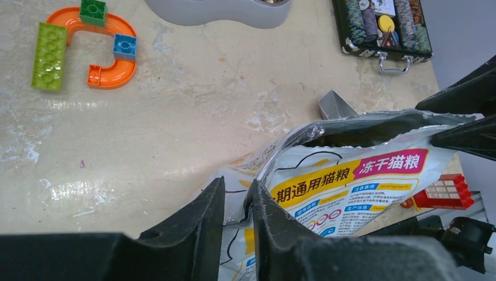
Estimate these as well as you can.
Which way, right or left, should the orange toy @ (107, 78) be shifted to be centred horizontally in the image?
right
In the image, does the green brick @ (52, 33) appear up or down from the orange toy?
up
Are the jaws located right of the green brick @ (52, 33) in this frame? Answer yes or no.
yes
